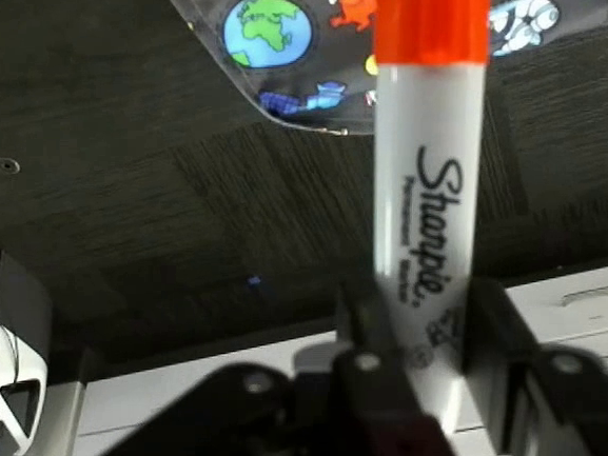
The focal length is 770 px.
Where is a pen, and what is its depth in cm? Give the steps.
Location: (430, 133)
Edges: (374, 146), (481, 151)
Size in pixels = √((481 - 374)² + (151 - 146)²) = 107 px
Real size ≈ 2.1 cm
Distance = focal length × real size / size in pixels = 770 × 2.1 / 107 = 15.1 cm
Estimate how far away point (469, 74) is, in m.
0.150
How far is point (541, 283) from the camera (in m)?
1.757
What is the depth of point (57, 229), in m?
1.678
